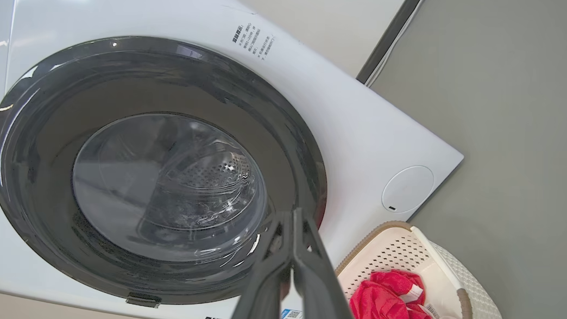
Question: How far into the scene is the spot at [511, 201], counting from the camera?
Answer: 424 millimeters

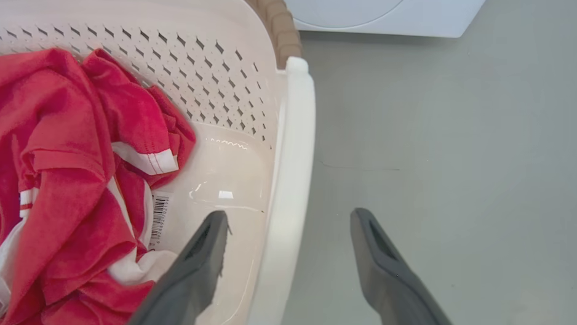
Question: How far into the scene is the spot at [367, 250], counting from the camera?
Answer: 87 millimeters

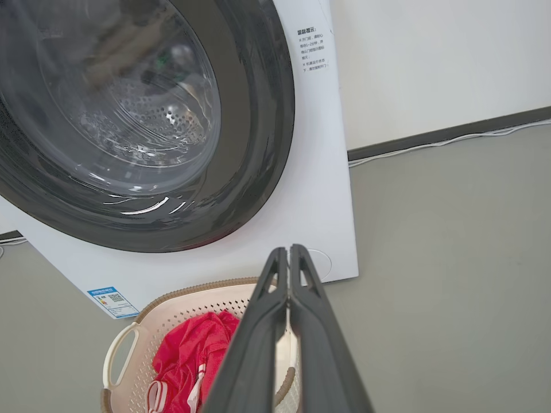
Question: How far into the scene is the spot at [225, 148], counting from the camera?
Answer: 423 millimeters

